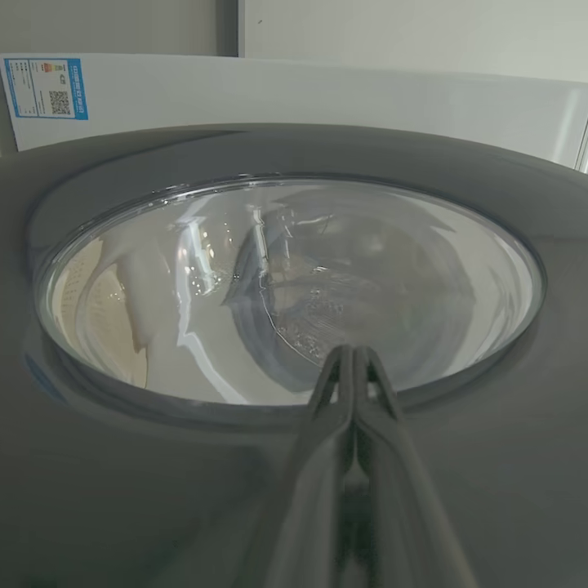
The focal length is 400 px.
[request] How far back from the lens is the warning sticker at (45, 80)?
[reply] Around 16.6 inches
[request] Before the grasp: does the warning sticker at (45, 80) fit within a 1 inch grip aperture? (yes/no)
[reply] No
